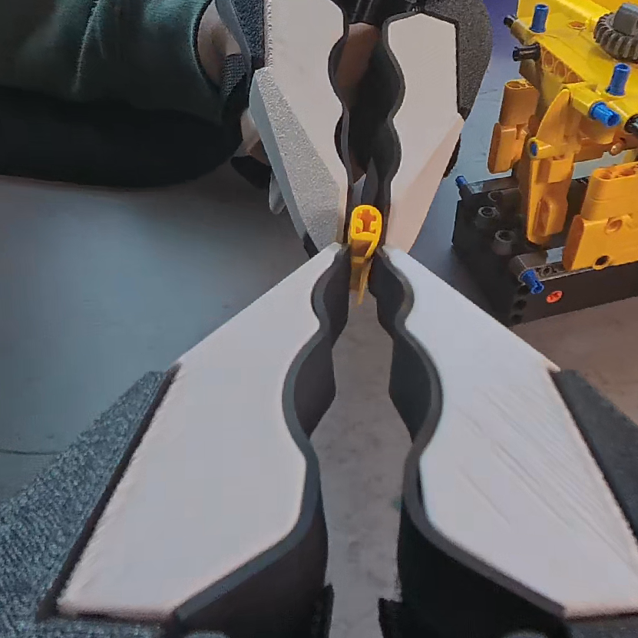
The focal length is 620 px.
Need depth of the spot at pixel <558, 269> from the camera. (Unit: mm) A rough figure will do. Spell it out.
two hundred twenty-eight millimetres

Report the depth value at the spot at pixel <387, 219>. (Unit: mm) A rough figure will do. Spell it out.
one hundred sixty-four millimetres

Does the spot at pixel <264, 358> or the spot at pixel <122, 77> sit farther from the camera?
the spot at pixel <122, 77>

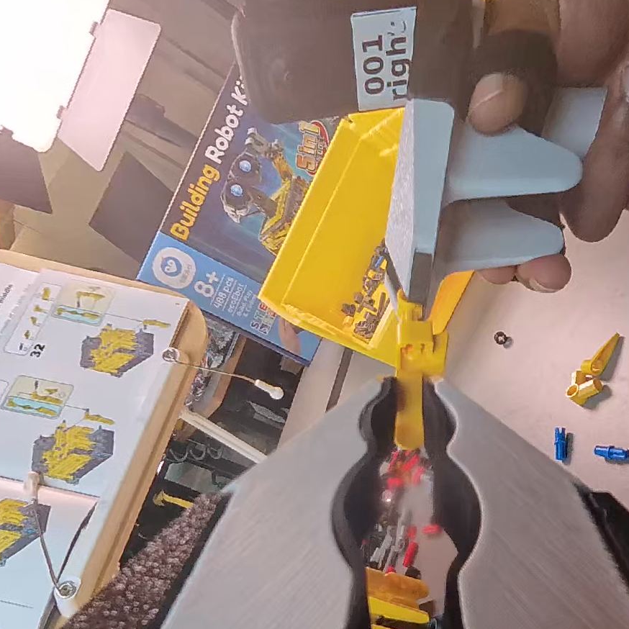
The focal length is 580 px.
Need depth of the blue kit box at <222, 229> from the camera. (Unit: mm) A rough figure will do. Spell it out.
seven hundred fifty-four millimetres

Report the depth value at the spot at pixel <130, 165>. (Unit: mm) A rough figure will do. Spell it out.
two thousand one hundred forty-two millimetres

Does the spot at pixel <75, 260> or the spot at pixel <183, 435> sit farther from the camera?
the spot at pixel <75, 260>

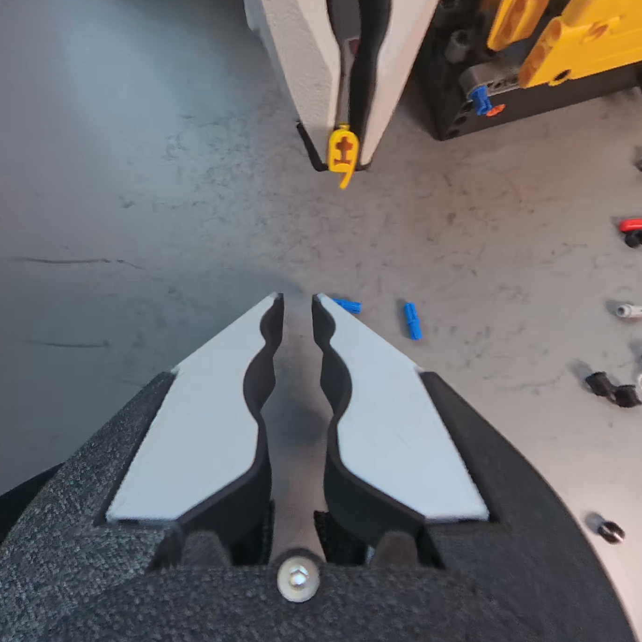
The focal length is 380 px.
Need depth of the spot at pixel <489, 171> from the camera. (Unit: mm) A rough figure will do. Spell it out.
one hundred seventy-three millimetres

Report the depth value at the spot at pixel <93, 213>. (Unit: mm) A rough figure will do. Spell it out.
one hundred sixty-seven millimetres

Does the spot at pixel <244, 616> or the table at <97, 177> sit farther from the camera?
the table at <97, 177>

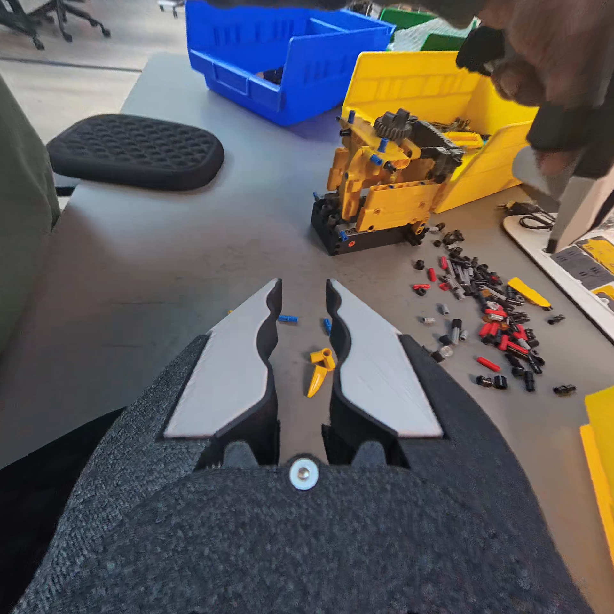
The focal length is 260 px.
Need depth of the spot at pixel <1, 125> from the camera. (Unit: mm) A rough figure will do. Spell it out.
one hundred eighty-one millimetres

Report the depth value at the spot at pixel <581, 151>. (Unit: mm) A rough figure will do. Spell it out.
one hundred fifty-three millimetres

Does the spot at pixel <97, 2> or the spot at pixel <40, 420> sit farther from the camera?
the spot at pixel <97, 2>

